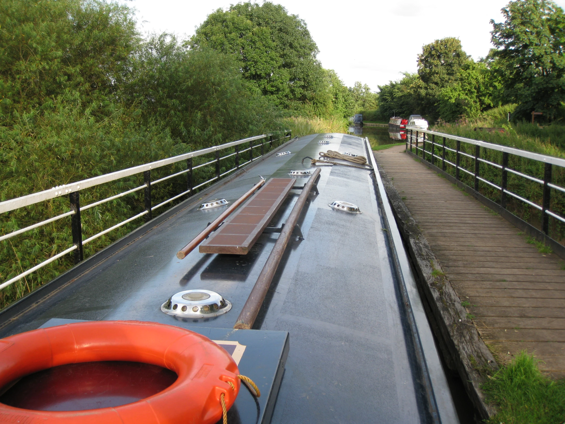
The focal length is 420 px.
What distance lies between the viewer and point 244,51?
24.7m

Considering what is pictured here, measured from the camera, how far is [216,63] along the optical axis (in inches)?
456

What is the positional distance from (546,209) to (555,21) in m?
26.2

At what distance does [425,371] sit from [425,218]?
5287mm

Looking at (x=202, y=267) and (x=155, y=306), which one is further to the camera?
(x=202, y=267)

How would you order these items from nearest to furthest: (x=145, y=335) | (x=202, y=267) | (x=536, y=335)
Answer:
(x=145, y=335) < (x=202, y=267) < (x=536, y=335)

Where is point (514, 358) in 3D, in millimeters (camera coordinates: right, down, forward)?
(1715, 1084, 3131)

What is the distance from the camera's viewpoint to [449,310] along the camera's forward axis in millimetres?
3916

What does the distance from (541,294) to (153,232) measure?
3748 millimetres

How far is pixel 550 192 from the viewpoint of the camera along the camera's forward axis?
5.23 meters

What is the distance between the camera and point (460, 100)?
39594 millimetres

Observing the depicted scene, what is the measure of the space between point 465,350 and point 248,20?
25961 millimetres

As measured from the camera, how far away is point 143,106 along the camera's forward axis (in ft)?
32.8

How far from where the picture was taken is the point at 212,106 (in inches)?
431

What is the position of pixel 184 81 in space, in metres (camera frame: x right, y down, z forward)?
(-2.45, -3.28, 10.62)

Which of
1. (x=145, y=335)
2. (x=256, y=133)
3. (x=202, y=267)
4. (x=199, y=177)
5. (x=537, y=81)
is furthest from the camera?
(x=537, y=81)

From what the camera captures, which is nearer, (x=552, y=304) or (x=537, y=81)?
(x=552, y=304)

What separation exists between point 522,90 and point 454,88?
707 inches

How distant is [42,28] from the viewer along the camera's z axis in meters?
7.91

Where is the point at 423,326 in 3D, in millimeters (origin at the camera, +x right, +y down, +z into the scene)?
(758, 612, 2268)

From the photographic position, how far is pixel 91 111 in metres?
8.68

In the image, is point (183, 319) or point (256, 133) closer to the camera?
point (183, 319)

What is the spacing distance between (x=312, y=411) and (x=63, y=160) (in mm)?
5636
